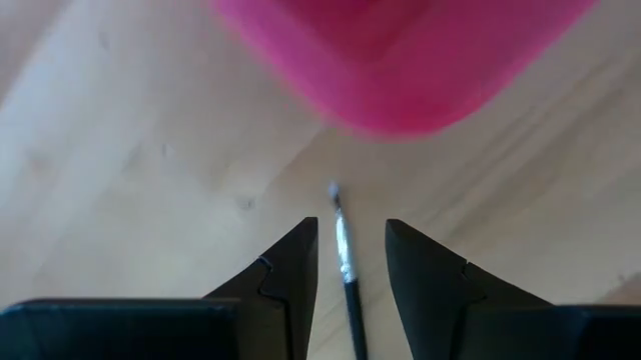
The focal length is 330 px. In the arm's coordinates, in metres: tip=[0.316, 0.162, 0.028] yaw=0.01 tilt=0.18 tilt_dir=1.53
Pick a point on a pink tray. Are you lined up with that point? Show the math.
Pink tray: at (397, 63)
Going straight down, the gripper lands at: (347, 222)
Gap right in the picture: about 0.017 m
Gap up in the picture: about 0.059 m
Picture right, in the arm's axes = (cos(yaw), sin(yaw)) = (cos(0.01), sin(0.01)) = (1.000, 0.010)
Picture up, in the arm's axes = (-sin(yaw), cos(yaw)) = (-0.010, 1.000)
Move = gap right * picture right + gap up * picture up = 0.017 * (1.000, 0.010) + 0.059 * (-0.010, 1.000) = (0.016, 0.059) m
Target = tip + move = (0.316, 0.162) + (0.016, 0.059) = (0.332, 0.221) m
Distance to move = sqrt(0.016^2 + 0.059^2) = 0.061 m
Lined up (within 0.02 m)? 0.061 >= 0.02, so no
